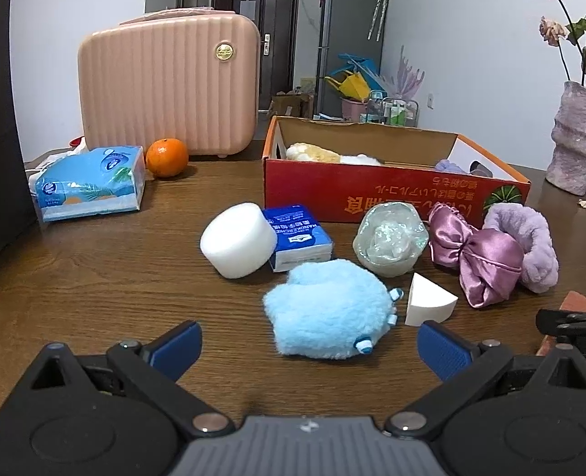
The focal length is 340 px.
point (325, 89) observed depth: 286.8 cm
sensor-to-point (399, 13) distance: 216.3 cm
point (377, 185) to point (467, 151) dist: 26.7 cm
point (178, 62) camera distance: 44.1 cm
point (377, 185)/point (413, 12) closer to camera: point (377, 185)
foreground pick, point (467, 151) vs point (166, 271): point (166, 271)
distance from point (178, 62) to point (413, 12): 218.8 cm
